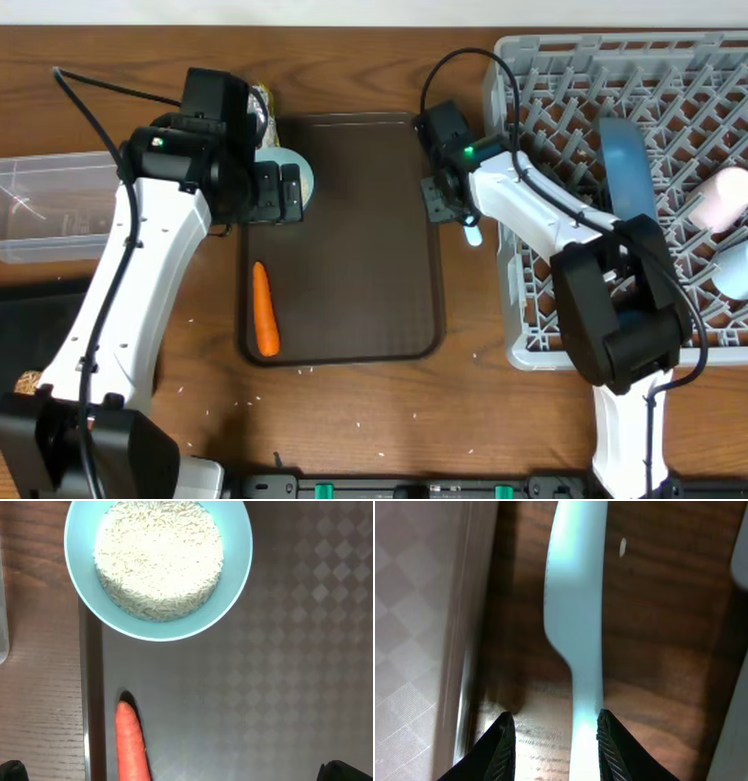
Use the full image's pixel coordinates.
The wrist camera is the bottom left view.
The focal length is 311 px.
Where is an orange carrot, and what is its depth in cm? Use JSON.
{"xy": [136, 773], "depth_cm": 24.9}
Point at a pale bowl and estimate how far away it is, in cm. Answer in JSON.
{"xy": [156, 562], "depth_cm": 23.1}
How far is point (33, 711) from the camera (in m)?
0.257
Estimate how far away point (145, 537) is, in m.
0.227
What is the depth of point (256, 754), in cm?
27.6
